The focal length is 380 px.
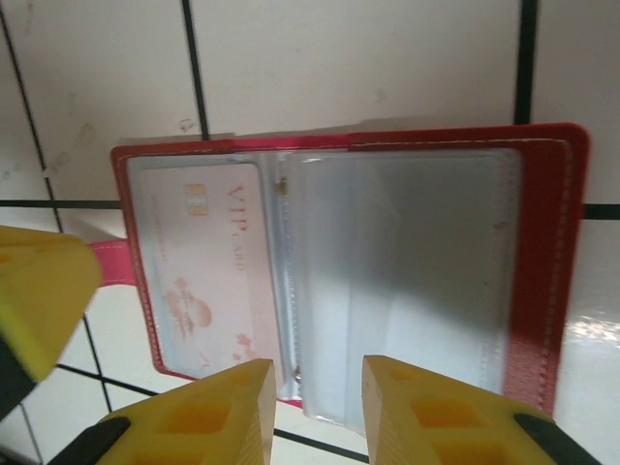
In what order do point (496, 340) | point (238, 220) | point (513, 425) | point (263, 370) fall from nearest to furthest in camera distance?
point (513, 425) → point (263, 370) → point (496, 340) → point (238, 220)

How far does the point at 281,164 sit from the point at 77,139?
0.343 ft

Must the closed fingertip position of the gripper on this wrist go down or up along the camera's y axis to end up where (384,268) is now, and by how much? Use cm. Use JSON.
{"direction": "up", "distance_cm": 2.5}

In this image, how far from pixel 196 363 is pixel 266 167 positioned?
0.093m

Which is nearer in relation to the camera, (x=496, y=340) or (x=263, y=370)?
(x=263, y=370)

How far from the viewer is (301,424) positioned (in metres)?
0.157

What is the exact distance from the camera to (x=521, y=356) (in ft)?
0.336

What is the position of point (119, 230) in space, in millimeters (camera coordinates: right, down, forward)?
(-85, -3, 171)

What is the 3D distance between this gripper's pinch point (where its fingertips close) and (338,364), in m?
0.038

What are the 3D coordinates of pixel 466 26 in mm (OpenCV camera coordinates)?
(39, -52, 93)

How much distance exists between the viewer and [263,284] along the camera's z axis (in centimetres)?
13.5

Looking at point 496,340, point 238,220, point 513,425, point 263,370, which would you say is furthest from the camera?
point 238,220

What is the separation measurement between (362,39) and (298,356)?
0.104m

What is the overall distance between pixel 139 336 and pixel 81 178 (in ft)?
0.260

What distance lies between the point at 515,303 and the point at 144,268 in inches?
5.40

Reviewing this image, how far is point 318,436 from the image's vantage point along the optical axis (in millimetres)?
155

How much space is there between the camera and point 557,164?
0.086 meters

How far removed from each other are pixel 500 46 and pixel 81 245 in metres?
0.133

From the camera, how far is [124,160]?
151mm

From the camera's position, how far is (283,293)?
0.434 ft

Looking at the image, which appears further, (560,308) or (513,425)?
(560,308)

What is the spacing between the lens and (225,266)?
0.459 feet

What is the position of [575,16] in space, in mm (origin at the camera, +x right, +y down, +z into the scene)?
(59, -49, 84)

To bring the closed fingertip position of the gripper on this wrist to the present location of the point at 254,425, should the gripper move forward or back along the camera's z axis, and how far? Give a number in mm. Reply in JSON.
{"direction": "back", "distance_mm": 26}

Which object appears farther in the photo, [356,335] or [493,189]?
[356,335]

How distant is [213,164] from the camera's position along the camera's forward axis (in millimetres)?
130

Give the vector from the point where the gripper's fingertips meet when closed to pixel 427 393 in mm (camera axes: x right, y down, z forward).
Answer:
(20, -5, -23)
